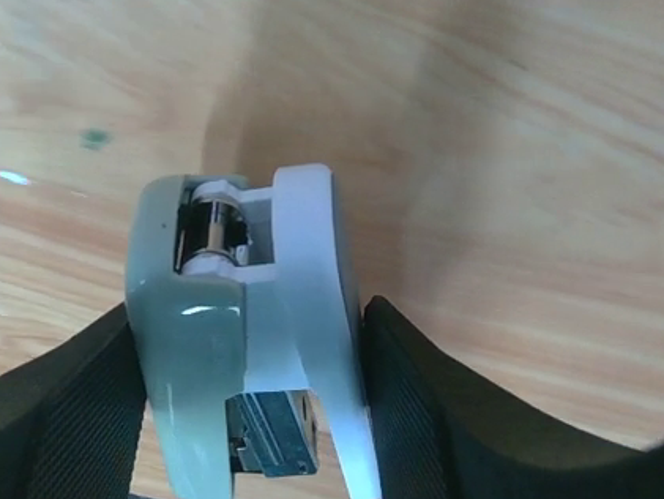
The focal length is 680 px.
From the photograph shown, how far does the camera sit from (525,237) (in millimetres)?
155

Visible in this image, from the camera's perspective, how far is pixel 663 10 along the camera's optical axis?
119 millimetres

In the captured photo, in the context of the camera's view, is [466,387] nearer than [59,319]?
Yes

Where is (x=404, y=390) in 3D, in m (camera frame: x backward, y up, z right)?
(-0.099, -0.020, 0.010)

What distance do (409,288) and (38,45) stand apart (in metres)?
0.10

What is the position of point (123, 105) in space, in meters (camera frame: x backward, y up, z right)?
(-0.137, 0.030, -0.043)

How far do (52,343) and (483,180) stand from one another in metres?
0.13

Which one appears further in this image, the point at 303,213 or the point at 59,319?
the point at 59,319

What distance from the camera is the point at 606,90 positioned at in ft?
0.42

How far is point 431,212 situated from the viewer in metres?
0.15

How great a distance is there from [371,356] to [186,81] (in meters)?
0.06

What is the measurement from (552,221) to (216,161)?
0.244ft

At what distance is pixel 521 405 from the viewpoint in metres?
0.09

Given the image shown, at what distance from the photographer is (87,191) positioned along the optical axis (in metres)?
0.15

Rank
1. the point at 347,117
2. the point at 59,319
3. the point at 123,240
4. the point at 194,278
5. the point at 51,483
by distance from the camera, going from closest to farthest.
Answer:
the point at 51,483 → the point at 194,278 → the point at 347,117 → the point at 123,240 → the point at 59,319

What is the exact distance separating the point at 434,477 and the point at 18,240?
130 mm

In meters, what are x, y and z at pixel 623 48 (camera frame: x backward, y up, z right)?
(-0.124, 0.036, 0.052)

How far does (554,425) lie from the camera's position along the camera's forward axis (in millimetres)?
83

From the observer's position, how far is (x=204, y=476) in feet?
0.46

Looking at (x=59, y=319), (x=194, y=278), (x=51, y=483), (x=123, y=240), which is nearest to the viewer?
(x=51, y=483)

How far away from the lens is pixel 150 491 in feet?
0.81

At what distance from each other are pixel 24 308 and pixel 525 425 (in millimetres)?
149
